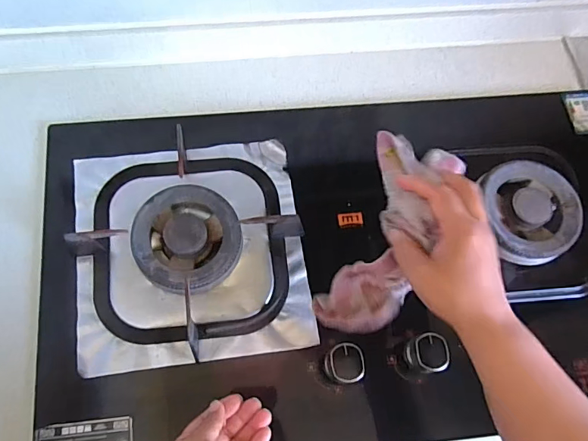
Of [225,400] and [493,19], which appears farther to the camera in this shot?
[493,19]

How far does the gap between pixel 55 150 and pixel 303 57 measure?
0.387 metres

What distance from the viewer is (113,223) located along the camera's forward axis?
1.789ft

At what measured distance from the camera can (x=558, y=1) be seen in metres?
0.744

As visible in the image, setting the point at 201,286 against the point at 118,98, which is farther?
the point at 118,98

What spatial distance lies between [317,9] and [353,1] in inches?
1.99

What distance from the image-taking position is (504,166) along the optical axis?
1.964 feet

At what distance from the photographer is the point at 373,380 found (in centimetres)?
68.9

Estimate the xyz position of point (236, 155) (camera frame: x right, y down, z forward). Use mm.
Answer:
(-80, -87, 610)

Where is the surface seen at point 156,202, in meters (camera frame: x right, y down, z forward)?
(-0.164, -0.020, 0.520)

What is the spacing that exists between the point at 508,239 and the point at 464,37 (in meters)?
0.367

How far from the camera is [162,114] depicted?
0.654m

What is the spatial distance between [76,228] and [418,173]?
0.408 meters

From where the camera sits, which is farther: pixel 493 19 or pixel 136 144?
pixel 493 19

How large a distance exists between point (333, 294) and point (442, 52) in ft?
1.711

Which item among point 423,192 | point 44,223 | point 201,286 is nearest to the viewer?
point 423,192

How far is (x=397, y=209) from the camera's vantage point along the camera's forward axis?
41.8cm

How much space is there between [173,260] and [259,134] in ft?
0.733

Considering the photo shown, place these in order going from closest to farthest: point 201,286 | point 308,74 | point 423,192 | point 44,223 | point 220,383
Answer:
point 423,192
point 201,286
point 44,223
point 308,74
point 220,383

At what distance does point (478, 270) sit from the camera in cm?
36.5

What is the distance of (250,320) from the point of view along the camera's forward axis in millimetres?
512

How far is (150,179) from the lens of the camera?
0.571m

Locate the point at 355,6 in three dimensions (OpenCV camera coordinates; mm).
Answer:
(85, -302, 669)
